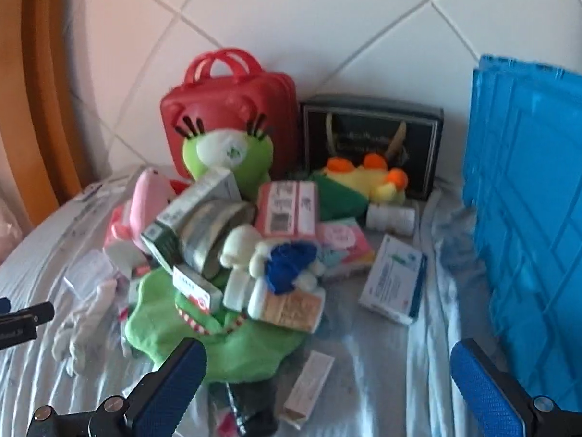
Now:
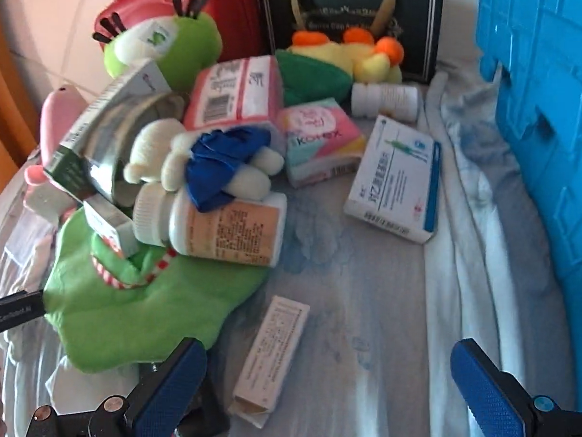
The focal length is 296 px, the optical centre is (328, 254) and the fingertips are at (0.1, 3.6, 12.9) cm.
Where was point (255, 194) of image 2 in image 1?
[308, 288]
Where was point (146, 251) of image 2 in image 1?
[225, 312]
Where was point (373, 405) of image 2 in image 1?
[370, 421]
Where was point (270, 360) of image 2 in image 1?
[308, 387]
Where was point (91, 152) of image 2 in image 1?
[188, 235]
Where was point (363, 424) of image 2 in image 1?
[364, 431]
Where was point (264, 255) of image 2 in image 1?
[309, 326]
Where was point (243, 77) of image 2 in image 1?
[297, 200]
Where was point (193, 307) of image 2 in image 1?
[260, 352]
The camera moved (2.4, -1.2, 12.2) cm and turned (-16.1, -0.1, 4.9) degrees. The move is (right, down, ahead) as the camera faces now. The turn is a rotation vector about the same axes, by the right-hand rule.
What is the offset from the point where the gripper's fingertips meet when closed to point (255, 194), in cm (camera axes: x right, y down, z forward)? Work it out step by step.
Same point in image 1: (308, 288)
Lens distortion: small
With the camera's turn undone = (308, 288) rotated by (16.1, 0.1, -4.9) degrees = (308, 206)
Shift in x = 308 - 255 = 53 px
Pixels from centre = 308 - 328 = -20 px
Depth = (focal length * move right - pixels from centre * move ahead) / shift = (296 * 2.4 - (-20) * 12.2) / 53 = (710.4 - (-244)) / 53 = 954.4 / 53 = 18.0 cm
Right of the camera: about -4.6 cm
Down from the camera: about -3.8 cm
From the fingertips = (right, down, depth) - fingertips = (-4.6, -3.8, 18.0) - (0.1, 3.6, 12.9) = (-4.7, -7.4, 5.1) cm
Between the fingers? no
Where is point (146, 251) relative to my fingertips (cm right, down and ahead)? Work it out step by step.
Same point in image 1: (225, 312)
Lens distortion: too large to triangulate
Depth by eye: about 18.0 cm
Right of the camera: about -12.8 cm
Down from the camera: about -0.2 cm
From the fingertips = (right, down, depth) - fingertips = (-12.8, -0.2, 18.0) - (0.1, 3.6, 12.9) = (-12.9, -3.8, 5.1) cm
Between the fingers? no
